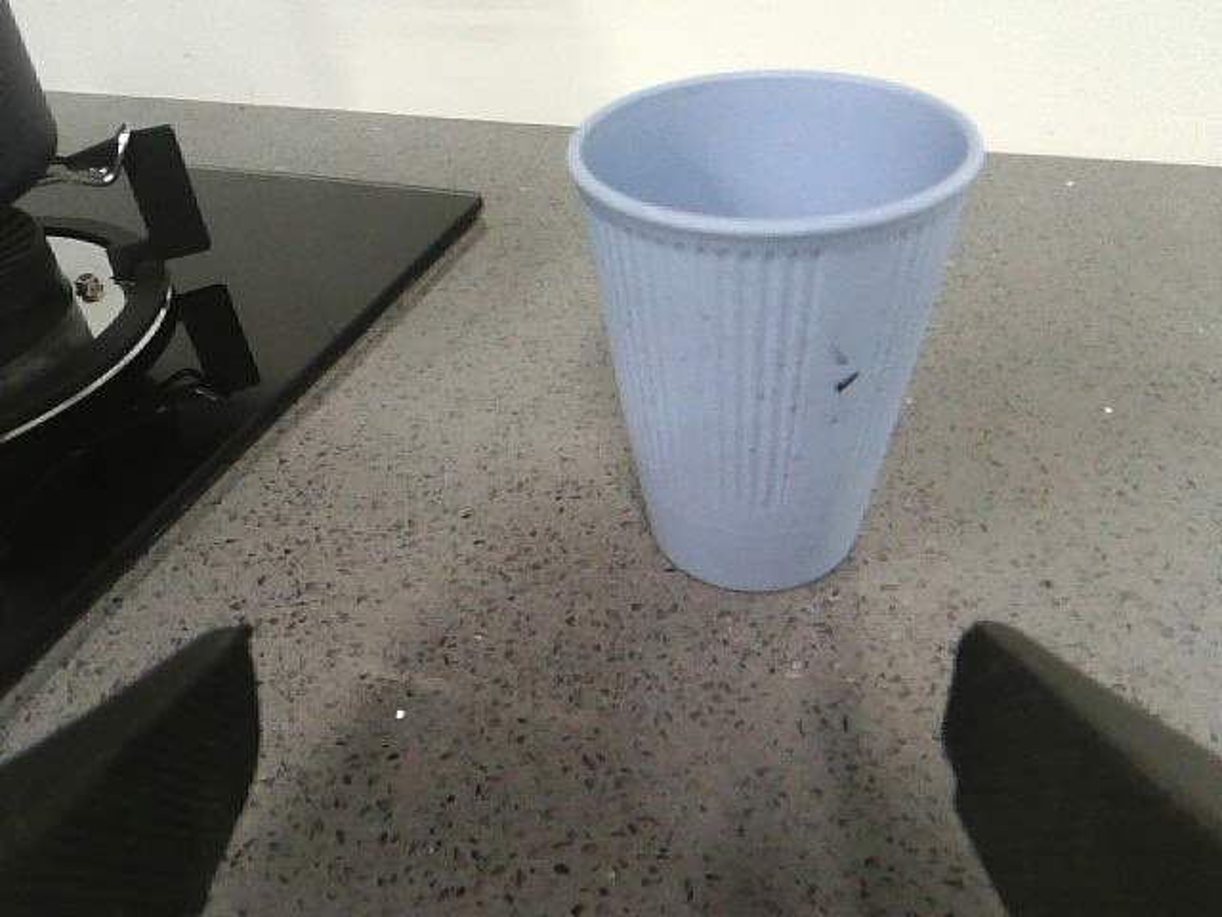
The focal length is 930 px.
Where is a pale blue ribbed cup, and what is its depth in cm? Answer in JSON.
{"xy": [816, 306], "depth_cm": 16.7}
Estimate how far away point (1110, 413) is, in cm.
28.6
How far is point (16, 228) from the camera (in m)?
0.326
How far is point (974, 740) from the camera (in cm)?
10.1
